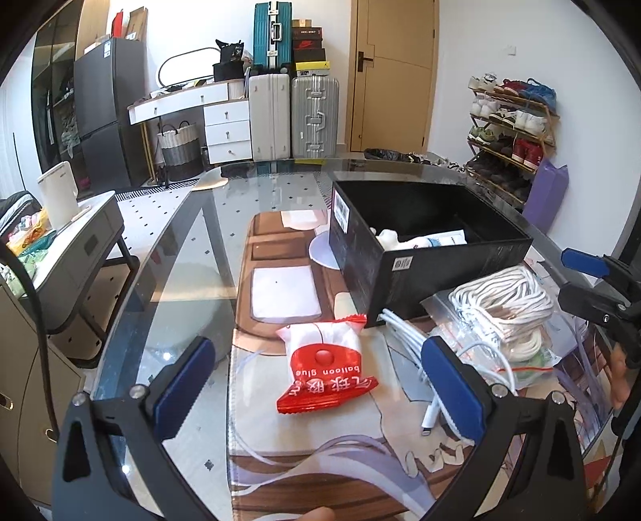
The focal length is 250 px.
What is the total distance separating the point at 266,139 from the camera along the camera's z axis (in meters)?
1.639

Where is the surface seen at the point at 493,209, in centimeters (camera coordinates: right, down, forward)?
(19.2, -6.3, 21.6)

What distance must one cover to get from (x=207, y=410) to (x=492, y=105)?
6.384 feet

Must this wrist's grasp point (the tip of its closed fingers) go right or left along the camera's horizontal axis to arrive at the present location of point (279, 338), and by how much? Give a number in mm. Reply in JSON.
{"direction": "left", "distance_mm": 30}

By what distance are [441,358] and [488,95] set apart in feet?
6.392

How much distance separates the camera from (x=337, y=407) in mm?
138

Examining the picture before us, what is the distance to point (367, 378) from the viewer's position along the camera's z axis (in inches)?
5.21

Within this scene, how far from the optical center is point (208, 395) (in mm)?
139

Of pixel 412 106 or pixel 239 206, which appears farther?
pixel 412 106

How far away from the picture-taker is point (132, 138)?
4.533 feet

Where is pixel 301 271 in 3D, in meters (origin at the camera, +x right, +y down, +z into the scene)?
(-0.017, 0.005, 0.237)

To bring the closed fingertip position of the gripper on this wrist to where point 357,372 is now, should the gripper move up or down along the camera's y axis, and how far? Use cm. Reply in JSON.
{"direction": "down", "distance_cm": 2.7}

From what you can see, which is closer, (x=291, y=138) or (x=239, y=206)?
(x=239, y=206)

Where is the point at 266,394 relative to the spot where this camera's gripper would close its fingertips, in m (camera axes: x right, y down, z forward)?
(-0.034, 0.048, 0.012)

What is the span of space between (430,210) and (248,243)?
21.8 cm

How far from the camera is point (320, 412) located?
0.135m

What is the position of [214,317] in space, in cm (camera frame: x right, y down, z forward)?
(-9.0, 4.4, 19.4)

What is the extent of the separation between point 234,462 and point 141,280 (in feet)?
0.707

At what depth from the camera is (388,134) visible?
2197 mm

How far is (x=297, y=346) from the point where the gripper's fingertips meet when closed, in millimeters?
27

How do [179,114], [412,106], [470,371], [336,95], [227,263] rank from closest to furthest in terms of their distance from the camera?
1. [470,371]
2. [227,263]
3. [336,95]
4. [179,114]
5. [412,106]

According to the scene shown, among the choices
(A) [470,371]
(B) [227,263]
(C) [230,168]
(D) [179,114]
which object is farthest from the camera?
(D) [179,114]

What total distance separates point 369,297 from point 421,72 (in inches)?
106.50

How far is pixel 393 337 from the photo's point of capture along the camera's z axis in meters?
0.181

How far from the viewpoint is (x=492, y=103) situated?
106.8 cm

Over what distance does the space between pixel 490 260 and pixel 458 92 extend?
244.4 centimetres

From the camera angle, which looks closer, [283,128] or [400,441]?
[400,441]
